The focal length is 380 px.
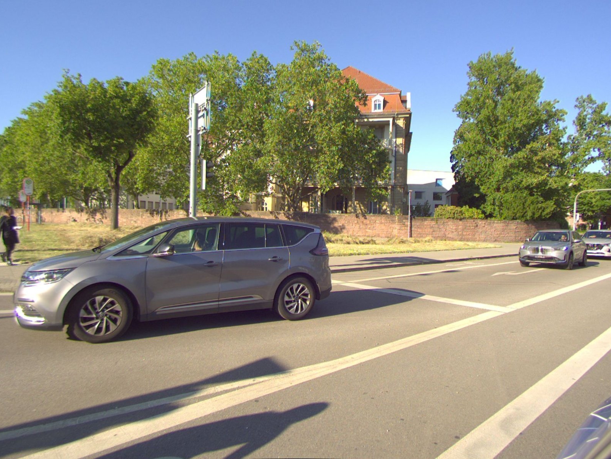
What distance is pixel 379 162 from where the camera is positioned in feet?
136

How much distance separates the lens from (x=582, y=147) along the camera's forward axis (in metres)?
41.3

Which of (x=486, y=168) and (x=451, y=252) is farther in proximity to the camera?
(x=486, y=168)

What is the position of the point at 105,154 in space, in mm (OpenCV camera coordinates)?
(-12538, -4524, 23501)

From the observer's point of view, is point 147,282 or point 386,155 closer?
point 147,282

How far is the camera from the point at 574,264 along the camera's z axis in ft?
50.7

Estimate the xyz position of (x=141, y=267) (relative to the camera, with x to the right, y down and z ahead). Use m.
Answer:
(-2.22, 0.49, 5.10)

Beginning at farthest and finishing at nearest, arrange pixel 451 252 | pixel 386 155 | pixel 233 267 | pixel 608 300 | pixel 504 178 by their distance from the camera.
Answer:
pixel 504 178 → pixel 386 155 → pixel 451 252 → pixel 608 300 → pixel 233 267

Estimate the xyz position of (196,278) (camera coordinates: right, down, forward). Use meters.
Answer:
(-1.58, 0.68, 5.46)

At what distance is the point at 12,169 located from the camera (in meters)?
50.3

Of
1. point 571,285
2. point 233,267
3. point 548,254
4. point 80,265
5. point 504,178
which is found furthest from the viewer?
point 504,178

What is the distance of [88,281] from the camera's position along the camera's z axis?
4720 mm

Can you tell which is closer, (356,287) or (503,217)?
(356,287)

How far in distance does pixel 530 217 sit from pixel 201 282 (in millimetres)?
42985

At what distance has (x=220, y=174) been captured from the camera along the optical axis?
41977 millimetres

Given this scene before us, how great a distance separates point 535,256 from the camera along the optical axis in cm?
1606

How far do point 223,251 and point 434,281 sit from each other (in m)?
7.12

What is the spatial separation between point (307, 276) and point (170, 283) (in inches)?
87.4

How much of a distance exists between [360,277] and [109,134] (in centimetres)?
1926

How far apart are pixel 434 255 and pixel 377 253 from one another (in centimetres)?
288

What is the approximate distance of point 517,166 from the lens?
42.6 metres

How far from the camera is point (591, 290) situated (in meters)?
9.69

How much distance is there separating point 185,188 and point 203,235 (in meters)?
38.1
